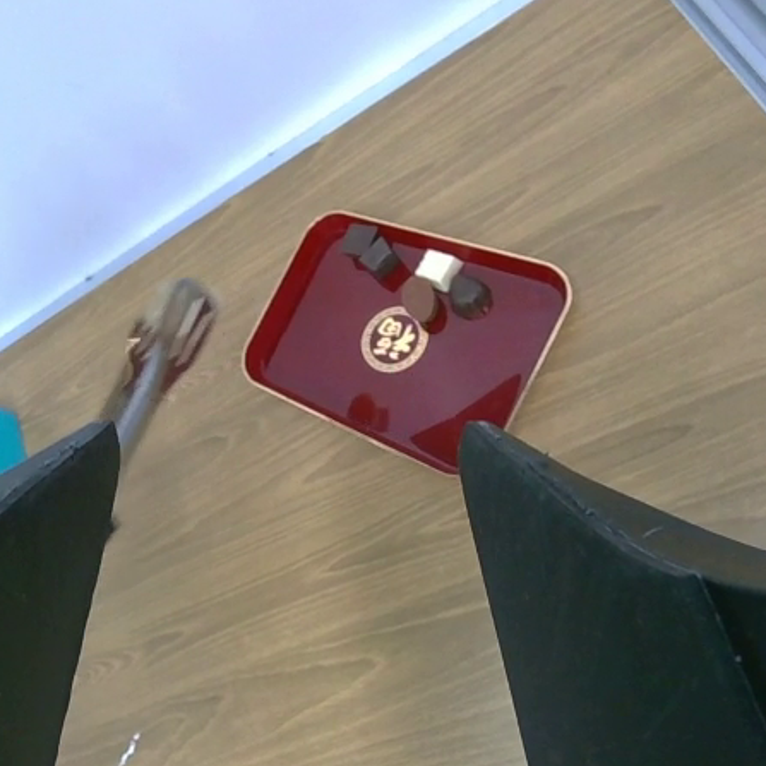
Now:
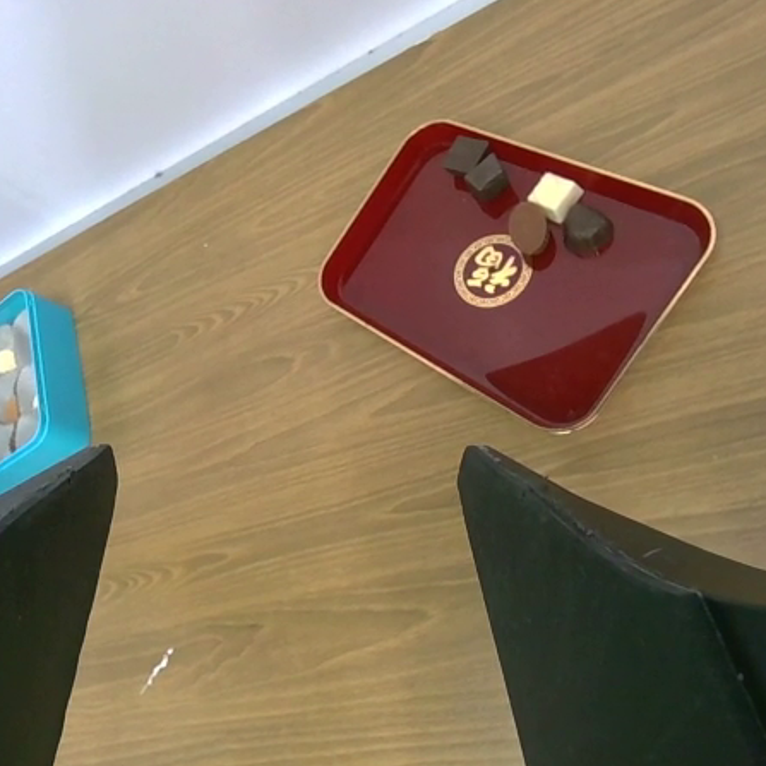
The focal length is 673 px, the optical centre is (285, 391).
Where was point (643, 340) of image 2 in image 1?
[526, 385]
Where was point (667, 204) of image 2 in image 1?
[530, 269]
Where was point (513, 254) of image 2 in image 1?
[410, 322]
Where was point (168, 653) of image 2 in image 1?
[135, 739]
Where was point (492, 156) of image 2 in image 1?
[381, 239]
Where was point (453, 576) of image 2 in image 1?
[392, 622]
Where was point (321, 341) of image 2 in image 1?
[251, 418]
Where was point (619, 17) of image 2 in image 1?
[474, 114]
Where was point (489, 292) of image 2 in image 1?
[393, 358]
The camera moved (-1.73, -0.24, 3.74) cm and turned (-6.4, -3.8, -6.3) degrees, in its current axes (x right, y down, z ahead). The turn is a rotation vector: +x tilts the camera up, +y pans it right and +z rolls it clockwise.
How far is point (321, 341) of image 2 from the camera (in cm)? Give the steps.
Match in image 1: (251, 418)
Lens distortion: small
Without the rotation = (251, 418) rotated by (6.4, 3.8, 6.3) degrees = (297, 341)
Parallax in x = 297 - 321 = -24 px
Pixels from centre = 297 - 285 = 12 px
Depth = (focal length · move right - pixels from centre · move ahead) / parallax = (673 · (-1.73) - 12 · 3.74) / (-24) = (-1164.29 - 44.88) / (-24) = -1209.17 / (-24) = 50.4 cm
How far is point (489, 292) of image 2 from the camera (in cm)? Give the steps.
Match in image 1: (393, 358)
Lens distortion: small
Without the rotation = (393, 358) rotated by (6.4, 3.8, 6.3) degrees = (448, 296)
Parallax in x = 448 - 489 = -41 px
Pixels from centre = 448 - 285 = 163 px
Depth = (focal length · move right - pixels from centre · move ahead) / parallax = (673 · (-1.73) - 163 · 3.74) / (-41) = (-1164.29 - 609.62) / (-41) = -1773.91 / (-41) = 43.3 cm
